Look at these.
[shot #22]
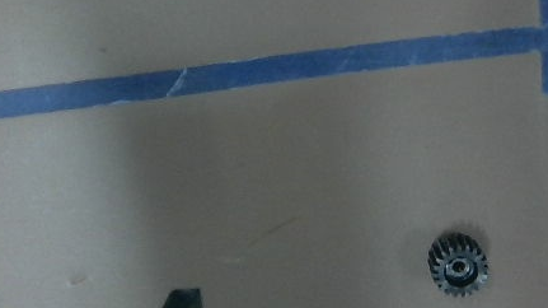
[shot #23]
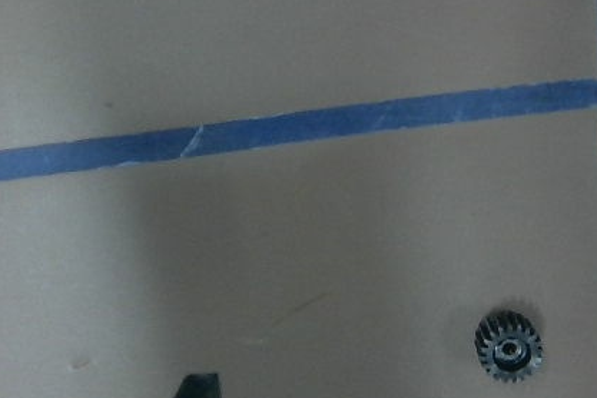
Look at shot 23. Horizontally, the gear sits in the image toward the right.
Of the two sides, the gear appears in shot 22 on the right.
